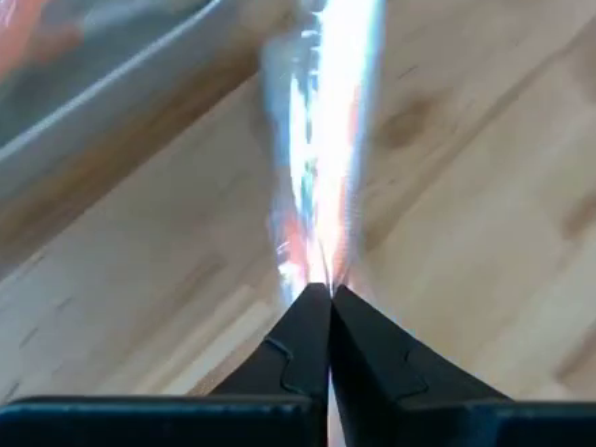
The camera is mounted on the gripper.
Pixel [141, 246] vs pixel [418, 29], which is nearer the lens?
Answer:
pixel [141, 246]
I want to know how far pixel [87, 318] is from the camera. (Unit: mm) Leave out the unit.
Answer:
181
does pixel [105, 82] sit further than 380 millimetres away from the lens
Answer:
No
From this vantage point, how far off is pixel [194, 4] (mm)? Leave out the unit.
Answer:
186
How far off is pixel [88, 181] from whoever took this picture (mm)? Leave out the unit.
Answer:
181
Quick one: depth of pixel [295, 273] (mm)? Leave out the unit.
Answer:
203
What is the distance between pixel [295, 273] and pixel [141, 246], measured point to point (mm)? Leave out the unit.
Answer:
69
